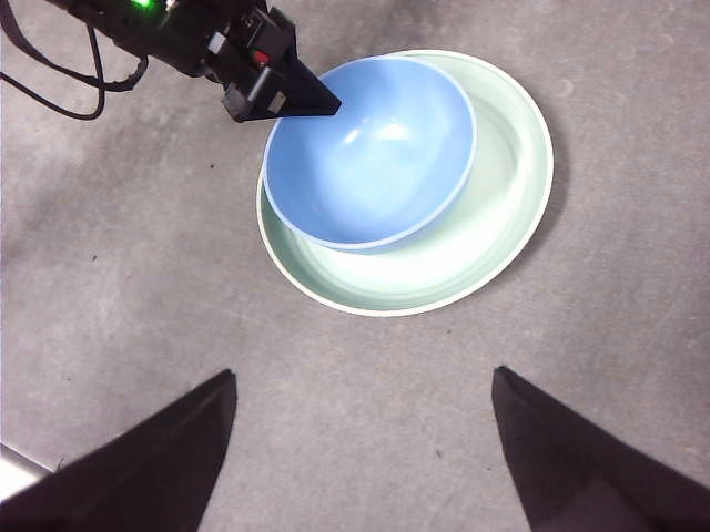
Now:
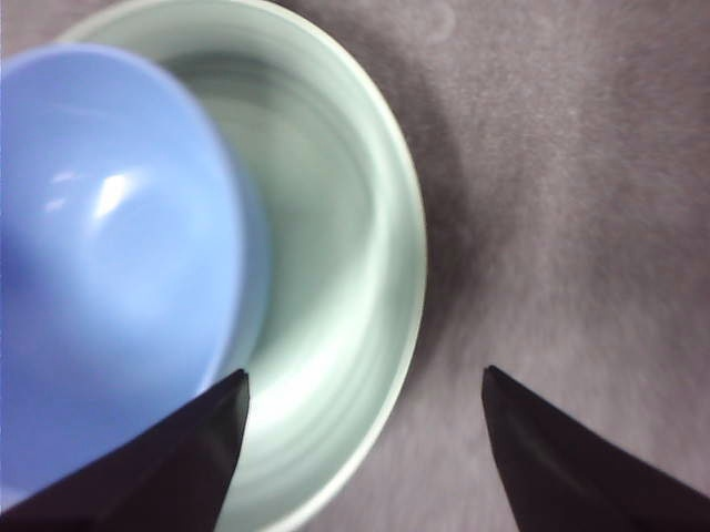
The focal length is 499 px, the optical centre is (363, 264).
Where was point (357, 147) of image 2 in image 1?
[514, 135]
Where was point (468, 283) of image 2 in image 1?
[564, 212]
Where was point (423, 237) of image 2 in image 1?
[550, 171]
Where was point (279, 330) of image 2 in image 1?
[450, 224]
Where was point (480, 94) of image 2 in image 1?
[582, 123]
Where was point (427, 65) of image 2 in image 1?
[554, 107]
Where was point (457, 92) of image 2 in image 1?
[569, 121]
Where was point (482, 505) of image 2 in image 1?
[558, 323]
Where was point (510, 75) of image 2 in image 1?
[599, 117]
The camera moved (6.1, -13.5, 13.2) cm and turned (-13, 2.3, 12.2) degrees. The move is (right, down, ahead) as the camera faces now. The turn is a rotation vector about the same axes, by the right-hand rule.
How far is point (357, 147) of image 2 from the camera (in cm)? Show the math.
Same point in image 1: (514, 135)
Lens distortion: small
With the camera's turn undone = (514, 135) rotated by (13, -2.3, -12.2) degrees = (460, -23)
Shift in y = -23 - 147 = -170 px
Pixels from centre = -23 - 264 = -287 px
Depth = (focal length × move down - pixels from centre × move ahead) / shift = (499 × (-13.5) - (-287) × 13.2) / (-170) = (-6736.5 - (-3788.4)) / (-170) = -2948.1 / (-170) = 17.3 cm
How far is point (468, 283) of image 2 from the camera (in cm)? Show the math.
Same point in image 1: (564, 212)
Lens distortion: small
With the camera's turn undone = (564, 212) rotated by (13, -2.3, -12.2) degrees = (524, 53)
Shift in y = 53 - 283 = -230 px
Pixels from centre = 53 - 264 = -211 px
Depth = (focal length × move down - pixels from centre × move ahead) / shift = (499 × (-13.5) - (-211) × 13.2) / (-230) = (-6736.5 - (-2785.2)) / (-230) = -3951.3 / (-230) = 17.2 cm
